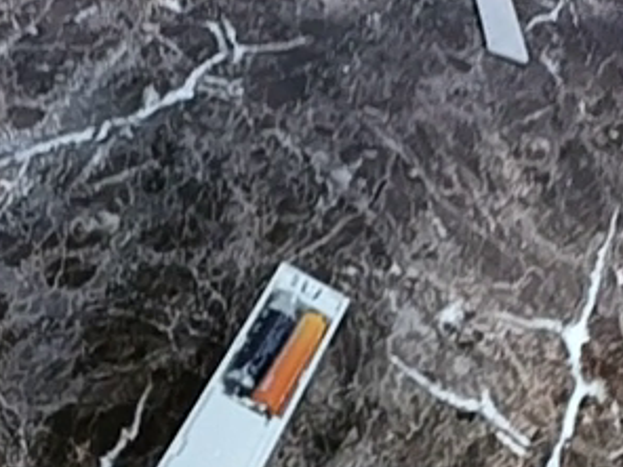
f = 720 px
[request] Depth-wise, the point at (280, 179) or the point at (434, 455): which comes first?
[reply] the point at (434, 455)
[request] Compare the depth of the point at (432, 377) and the point at (573, 15); which is closer to the camera?
[reply] the point at (432, 377)
[request] Which sits closer to the camera, the point at (251, 388) or the point at (114, 116), in this frame?
[reply] the point at (251, 388)
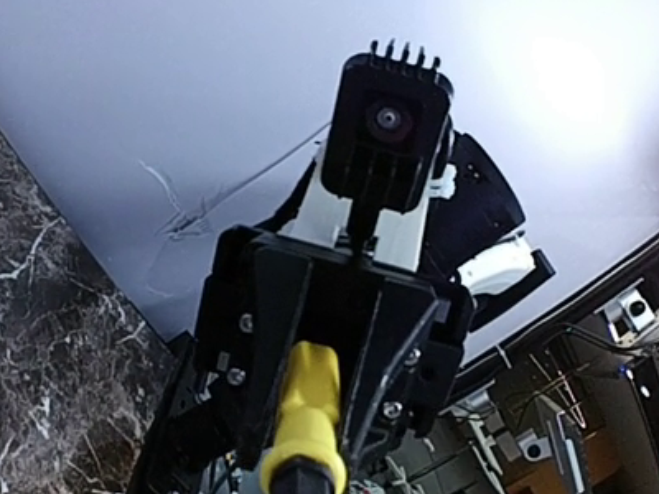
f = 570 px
[request] Depth-wise, the point at (76, 129) or the point at (224, 333): which comes first?
[reply] the point at (224, 333)
[request] Which sits closer to the camera, the point at (203, 20) or the point at (435, 480), in this frame?
[reply] the point at (203, 20)
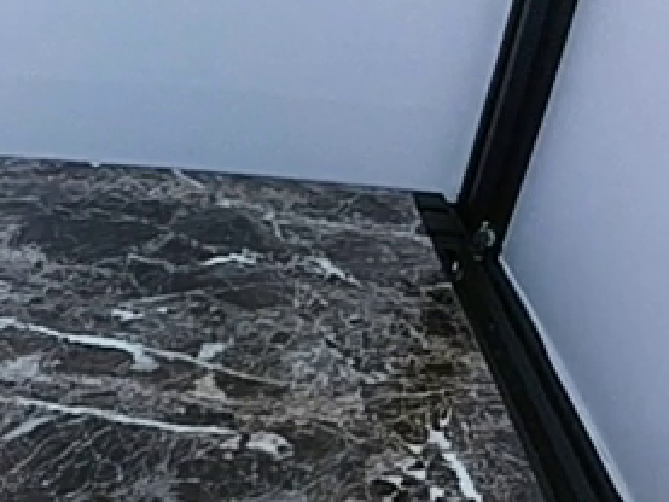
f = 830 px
[request] Depth-wise, the point at (501, 235) or the point at (114, 27): which comes first?
[reply] the point at (114, 27)
[request] Which sits closer to the camera, the point at (576, 380) or the point at (438, 112), in this frame?
[reply] the point at (576, 380)
